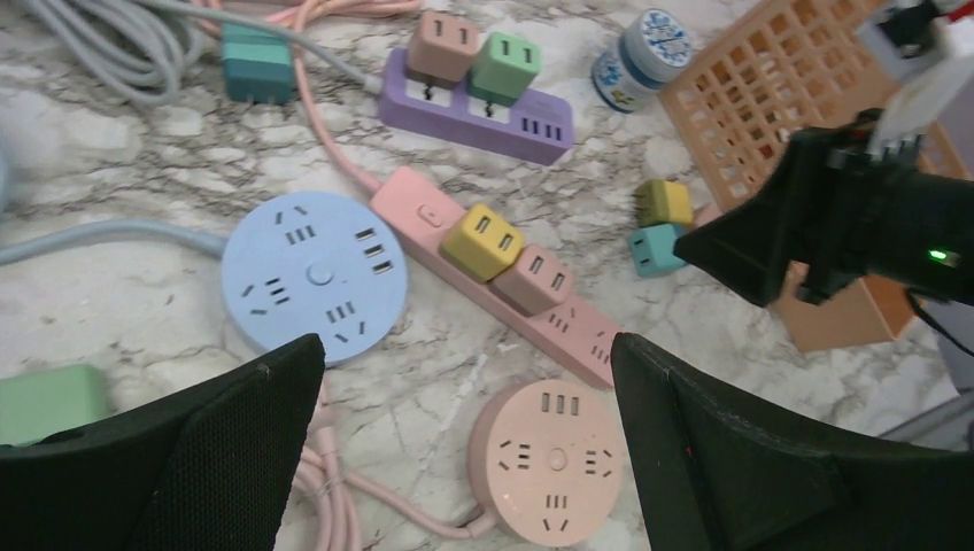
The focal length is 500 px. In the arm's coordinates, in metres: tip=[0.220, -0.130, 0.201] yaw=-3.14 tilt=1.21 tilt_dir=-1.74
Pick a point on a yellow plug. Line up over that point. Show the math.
Yellow plug: pixel (481, 246)
Going straight down, the gripper lands at: (351, 393)
Error right in the image ≈ 0.059 m
Error up in the image ≈ 0.085 m
Image right, in the arm's axes = (cos(yaw), sin(yaw)) = (cos(-3.14), sin(-3.14)) = (-1.000, -0.002)
Image up, in the arm's axes = (-sin(yaw), cos(yaw)) = (0.002, -1.000)
Move = error right * image right + error up * image up = 0.059 * (-1.000, -0.002) + 0.085 * (0.002, -1.000) = (-0.059, -0.085) m
New position = tip + move = (0.220, -0.130) + (-0.059, -0.085) = (0.161, -0.215) m
Distance to move = sqrt((-0.059)^2 + (-0.085)^2) = 0.103 m
Lined up already (within 0.02 m)? 0.103 >= 0.02, so no
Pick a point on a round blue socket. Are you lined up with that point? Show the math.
Round blue socket: pixel (312, 255)
Going straight down, the gripper lands at: (351, 393)
Error right in the image ≈ -0.034 m
Error up in the image ≈ 0.079 m
Image right, in the arm's axes = (cos(yaw), sin(yaw)) = (cos(-3.14), sin(-3.14)) = (-1.000, -0.002)
Image up, in the arm's axes = (-sin(yaw), cos(yaw)) = (0.002, -1.000)
Move = error right * image right + error up * image up = -0.034 * (-1.000, -0.002) + 0.079 * (0.002, -1.000) = (0.034, -0.079) m
New position = tip + move = (0.220, -0.130) + (0.034, -0.079) = (0.254, -0.209) m
Distance to move = sqrt(0.034^2 + (-0.079)^2) = 0.086 m
Lined up (within 0.02 m)? 0.086 >= 0.02, so no
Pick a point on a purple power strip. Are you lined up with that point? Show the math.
Purple power strip: pixel (525, 131)
Going straight down, the gripper lands at: (351, 393)
Error right in the image ≈ 0.114 m
Error up in the image ≈ 0.206 m
Image right, in the arm's axes = (cos(yaw), sin(yaw)) = (cos(-3.14), sin(-3.14)) = (-1.000, -0.002)
Image up, in the arm's axes = (-sin(yaw), cos(yaw)) = (0.002, -1.000)
Move = error right * image right + error up * image up = 0.114 * (-1.000, -0.002) + 0.206 * (0.002, -1.000) = (-0.114, -0.206) m
New position = tip + move = (0.220, -0.130) + (-0.114, -0.206) = (0.106, -0.336) m
Distance to move = sqrt((-0.114)^2 + (-0.206)^2) = 0.235 m
Lined up (within 0.02 m)? 0.235 >= 0.02, so no
